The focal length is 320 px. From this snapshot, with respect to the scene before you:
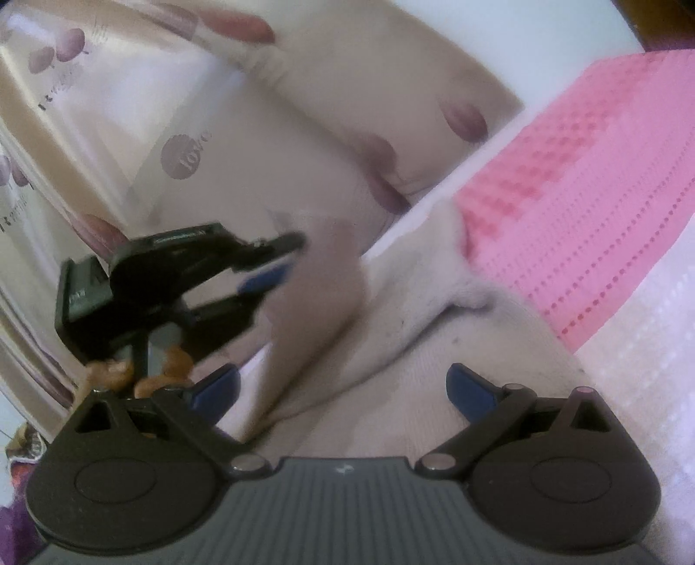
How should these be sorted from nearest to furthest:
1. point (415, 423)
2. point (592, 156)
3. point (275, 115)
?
point (415, 423), point (592, 156), point (275, 115)

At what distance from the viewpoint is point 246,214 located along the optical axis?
19.39 inches

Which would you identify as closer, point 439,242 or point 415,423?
point 415,423

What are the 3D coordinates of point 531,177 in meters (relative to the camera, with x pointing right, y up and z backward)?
(0.173, 0.101, -0.248)

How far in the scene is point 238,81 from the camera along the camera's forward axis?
397 mm

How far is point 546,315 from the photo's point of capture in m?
0.146

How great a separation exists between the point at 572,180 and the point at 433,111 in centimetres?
27.0

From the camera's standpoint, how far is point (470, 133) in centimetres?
41.6

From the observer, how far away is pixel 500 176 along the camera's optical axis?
0.987 feet

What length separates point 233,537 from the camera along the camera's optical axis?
36 mm

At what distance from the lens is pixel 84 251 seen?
526 millimetres

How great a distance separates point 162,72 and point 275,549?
1.978ft

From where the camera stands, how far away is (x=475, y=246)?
0.837ft

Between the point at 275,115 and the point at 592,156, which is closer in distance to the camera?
the point at 592,156

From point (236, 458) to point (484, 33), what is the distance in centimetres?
56.9

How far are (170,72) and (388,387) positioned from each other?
552mm

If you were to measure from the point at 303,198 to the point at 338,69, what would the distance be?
203 millimetres

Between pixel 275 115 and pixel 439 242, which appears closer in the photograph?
pixel 439 242

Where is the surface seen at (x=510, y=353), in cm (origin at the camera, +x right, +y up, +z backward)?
(8.2, -3.2, -14.1)

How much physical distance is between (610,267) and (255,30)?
0.473 m

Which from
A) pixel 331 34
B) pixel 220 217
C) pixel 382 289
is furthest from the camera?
pixel 220 217

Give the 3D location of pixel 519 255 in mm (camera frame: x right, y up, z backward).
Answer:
(122, 22, -198)

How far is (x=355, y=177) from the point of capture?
461mm
